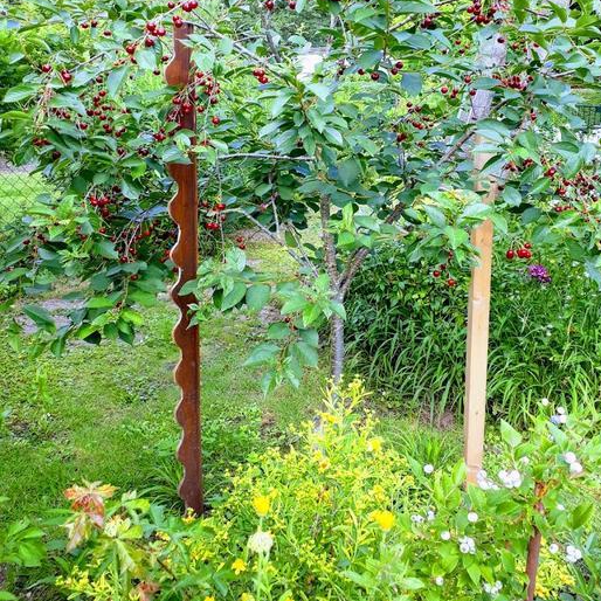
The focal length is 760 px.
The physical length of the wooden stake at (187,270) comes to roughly 4 feet.
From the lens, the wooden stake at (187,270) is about 6 feet away.
